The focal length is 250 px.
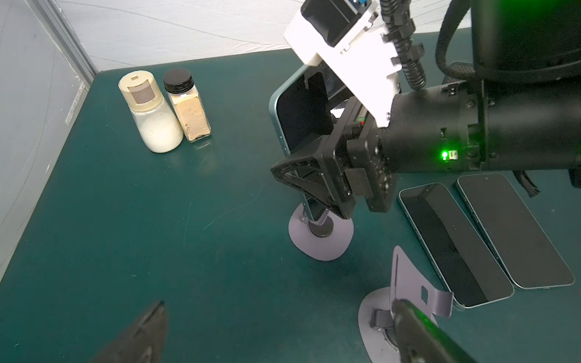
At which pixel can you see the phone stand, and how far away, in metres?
(324,238), 0.330 metres

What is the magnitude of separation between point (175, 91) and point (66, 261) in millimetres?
256

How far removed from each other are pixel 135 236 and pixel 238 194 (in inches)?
5.83

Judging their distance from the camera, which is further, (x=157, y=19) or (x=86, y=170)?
(x=157, y=19)

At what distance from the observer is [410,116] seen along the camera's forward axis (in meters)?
0.168

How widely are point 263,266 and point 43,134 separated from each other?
47.2 centimetres

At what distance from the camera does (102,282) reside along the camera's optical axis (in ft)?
0.977

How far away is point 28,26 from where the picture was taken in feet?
1.392

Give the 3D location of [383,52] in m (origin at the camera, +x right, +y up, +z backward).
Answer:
(0.057, 0.074, -0.153)

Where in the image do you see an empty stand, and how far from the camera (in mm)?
(409, 288), 208 mm

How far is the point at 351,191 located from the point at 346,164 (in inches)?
0.81

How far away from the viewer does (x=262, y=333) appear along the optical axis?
0.892ft

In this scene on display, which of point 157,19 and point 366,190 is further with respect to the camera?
point 157,19

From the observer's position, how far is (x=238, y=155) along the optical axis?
412 mm

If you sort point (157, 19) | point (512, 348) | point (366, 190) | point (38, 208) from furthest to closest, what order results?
point (157, 19), point (38, 208), point (512, 348), point (366, 190)

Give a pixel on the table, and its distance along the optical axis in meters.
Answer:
(158, 212), 0.352 meters

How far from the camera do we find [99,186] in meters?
0.377

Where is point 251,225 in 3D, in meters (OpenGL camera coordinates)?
(-0.055, -0.056, -0.342)

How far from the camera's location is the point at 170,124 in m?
0.388

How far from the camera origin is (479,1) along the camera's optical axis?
117 millimetres
